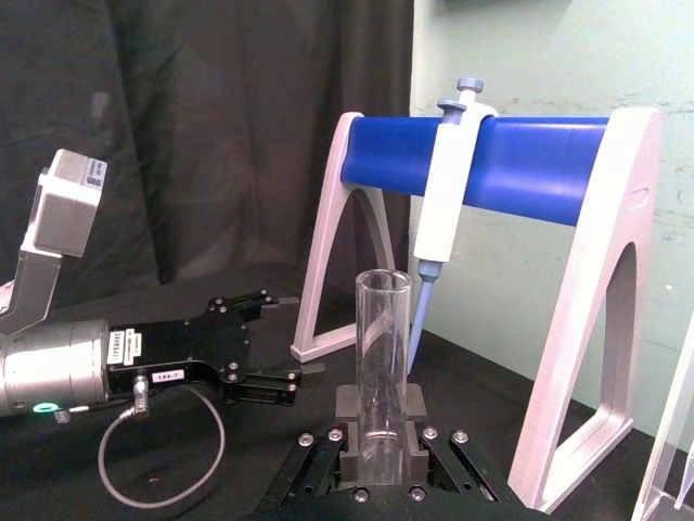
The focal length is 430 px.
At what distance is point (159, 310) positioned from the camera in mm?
616

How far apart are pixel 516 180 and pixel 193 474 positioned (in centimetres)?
33.6

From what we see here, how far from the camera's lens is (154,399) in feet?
1.401

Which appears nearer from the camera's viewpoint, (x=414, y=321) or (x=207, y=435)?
(x=414, y=321)

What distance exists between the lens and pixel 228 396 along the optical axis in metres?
0.306

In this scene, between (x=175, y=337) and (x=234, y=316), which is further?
(x=234, y=316)

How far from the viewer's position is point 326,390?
44.9 cm

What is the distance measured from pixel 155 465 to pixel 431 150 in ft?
1.139

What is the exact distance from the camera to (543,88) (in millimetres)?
658

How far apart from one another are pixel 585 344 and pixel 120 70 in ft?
2.132

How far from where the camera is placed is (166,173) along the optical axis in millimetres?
678

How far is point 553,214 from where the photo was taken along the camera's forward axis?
11.03 inches

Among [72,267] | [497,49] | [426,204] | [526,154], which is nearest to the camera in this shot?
[526,154]

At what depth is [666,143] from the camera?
0.557 metres

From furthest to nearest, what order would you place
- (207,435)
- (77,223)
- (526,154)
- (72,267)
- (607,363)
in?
(72,267)
(207,435)
(607,363)
(526,154)
(77,223)

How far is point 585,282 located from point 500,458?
0.621 ft

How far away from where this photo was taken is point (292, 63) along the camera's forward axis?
729 millimetres

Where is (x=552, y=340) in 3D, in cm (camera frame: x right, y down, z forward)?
(13.2, 5.0, 27.1)

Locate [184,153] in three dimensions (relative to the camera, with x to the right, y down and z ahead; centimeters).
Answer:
(-26.0, -17.4, 68.6)

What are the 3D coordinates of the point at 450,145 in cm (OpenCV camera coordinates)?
(7.6, -8.4, 31.0)

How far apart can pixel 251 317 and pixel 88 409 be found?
138 mm

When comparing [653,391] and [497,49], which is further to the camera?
[497,49]

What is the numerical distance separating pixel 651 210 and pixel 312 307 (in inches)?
13.10
